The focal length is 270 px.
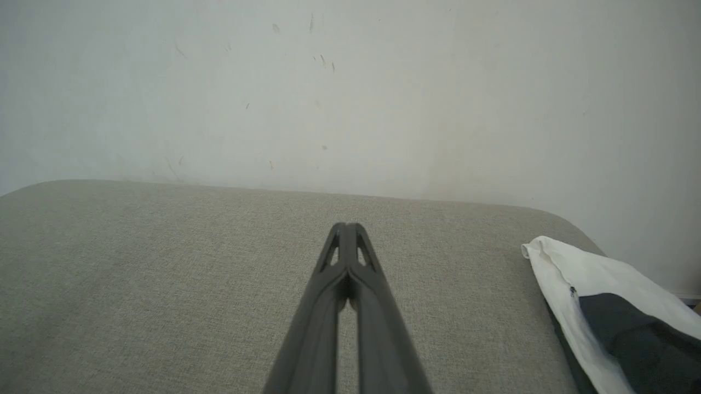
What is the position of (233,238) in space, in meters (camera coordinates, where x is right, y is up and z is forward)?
(-0.144, -0.053, 0.339)

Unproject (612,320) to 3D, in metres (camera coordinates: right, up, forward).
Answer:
(0.201, -0.095, 0.197)

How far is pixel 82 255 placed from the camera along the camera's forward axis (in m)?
0.31

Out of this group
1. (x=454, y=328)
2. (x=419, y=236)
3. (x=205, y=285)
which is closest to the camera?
(x=454, y=328)

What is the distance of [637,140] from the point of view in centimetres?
45.3

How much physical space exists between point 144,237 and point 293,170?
31.3 centimetres

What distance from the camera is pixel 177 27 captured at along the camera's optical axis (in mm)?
480

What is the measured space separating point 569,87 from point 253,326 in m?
0.57

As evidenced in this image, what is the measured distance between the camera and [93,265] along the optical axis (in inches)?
11.53

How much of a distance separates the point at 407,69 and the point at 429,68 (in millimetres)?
35

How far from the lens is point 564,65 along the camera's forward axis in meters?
0.42

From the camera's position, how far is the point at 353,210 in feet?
1.35

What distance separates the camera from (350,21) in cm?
43.5

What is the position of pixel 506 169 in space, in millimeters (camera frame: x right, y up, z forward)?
(305, 52, 521)

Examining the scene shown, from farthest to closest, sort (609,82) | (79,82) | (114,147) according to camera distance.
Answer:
(114,147) → (79,82) → (609,82)

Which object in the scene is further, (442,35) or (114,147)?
(114,147)

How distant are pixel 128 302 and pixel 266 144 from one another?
1.272ft

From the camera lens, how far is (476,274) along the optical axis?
0.972ft

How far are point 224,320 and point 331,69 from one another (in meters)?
0.42

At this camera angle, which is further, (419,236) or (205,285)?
(419,236)

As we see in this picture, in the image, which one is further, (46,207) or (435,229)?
(46,207)

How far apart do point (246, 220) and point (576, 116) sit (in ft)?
1.85

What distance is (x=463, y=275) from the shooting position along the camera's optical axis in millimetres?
295
